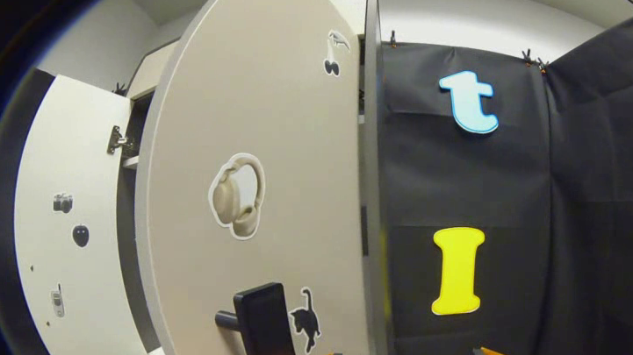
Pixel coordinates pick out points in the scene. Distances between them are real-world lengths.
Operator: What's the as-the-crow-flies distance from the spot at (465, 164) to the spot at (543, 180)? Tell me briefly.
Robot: I'd say 317mm.
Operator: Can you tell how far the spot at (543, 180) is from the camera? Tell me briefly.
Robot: It's roughly 724mm from the lens.
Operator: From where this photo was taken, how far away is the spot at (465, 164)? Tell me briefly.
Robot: It's 761mm away.
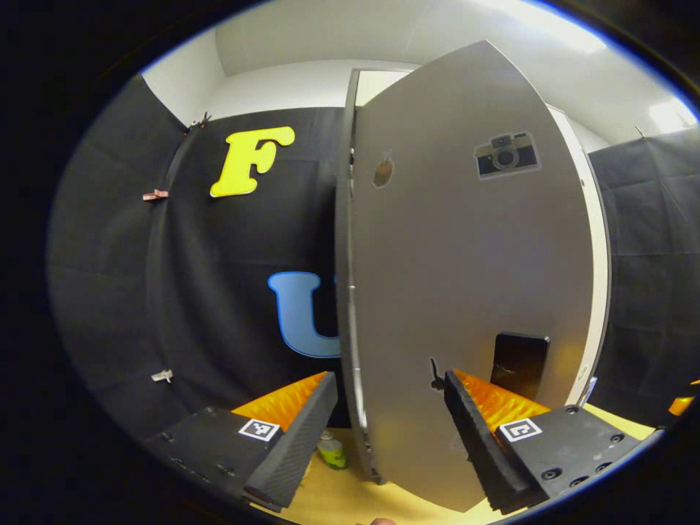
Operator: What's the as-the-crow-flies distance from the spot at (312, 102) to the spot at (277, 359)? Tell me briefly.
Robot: I'd say 1111mm.
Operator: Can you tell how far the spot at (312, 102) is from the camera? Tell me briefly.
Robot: It's roughly 766mm from the lens.
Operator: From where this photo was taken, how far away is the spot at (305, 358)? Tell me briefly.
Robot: It's 646mm away.
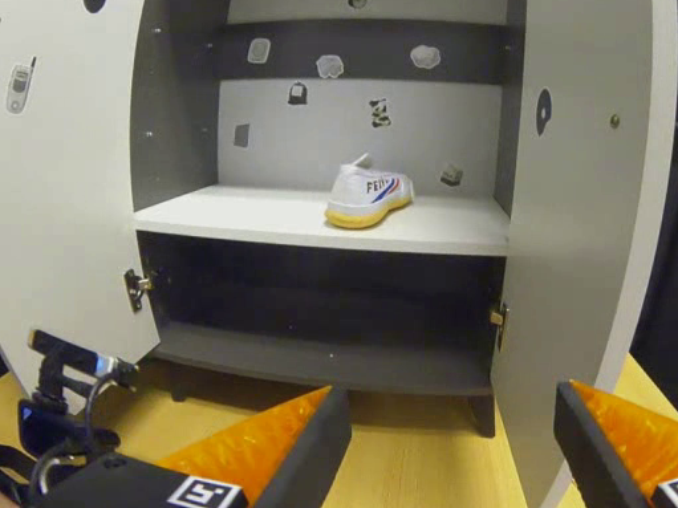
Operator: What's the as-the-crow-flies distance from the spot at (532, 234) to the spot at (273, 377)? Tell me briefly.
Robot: I'd say 374mm.
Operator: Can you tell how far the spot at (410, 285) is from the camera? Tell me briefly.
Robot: It's roughly 751mm from the lens.
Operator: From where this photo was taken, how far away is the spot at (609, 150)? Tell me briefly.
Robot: It's 184mm away.
